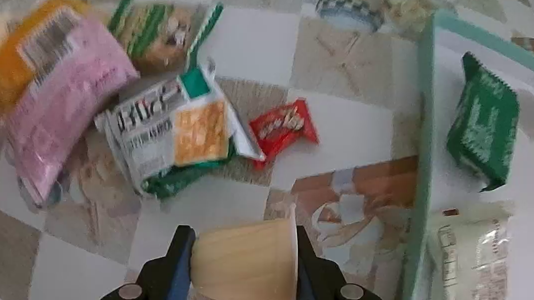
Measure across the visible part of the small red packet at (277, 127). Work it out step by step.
Physical span ≈ 2.2 cm
Edge pixels: (269, 109), (286, 148)
Span in the image = √((286 − 269)² + (148 − 109)²) = 43 px
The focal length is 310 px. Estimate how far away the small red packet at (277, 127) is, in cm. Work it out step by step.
Distance = focal length × physical span / span in the image = 310 × 2.2 / 43 = 15.9 cm
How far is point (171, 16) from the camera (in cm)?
18.2
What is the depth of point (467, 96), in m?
0.145
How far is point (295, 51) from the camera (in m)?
0.188
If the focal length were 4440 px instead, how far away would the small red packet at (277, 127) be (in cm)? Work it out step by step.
Distance = focal length × physical span / span in the image = 4440 × 2.2 / 43 = 227.2 cm
